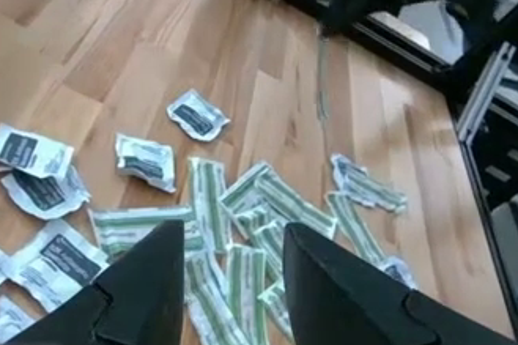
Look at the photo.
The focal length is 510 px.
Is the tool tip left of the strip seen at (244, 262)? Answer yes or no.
yes
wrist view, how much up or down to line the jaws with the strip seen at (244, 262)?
15 centimeters down
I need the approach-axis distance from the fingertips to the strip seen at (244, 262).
24 centimeters
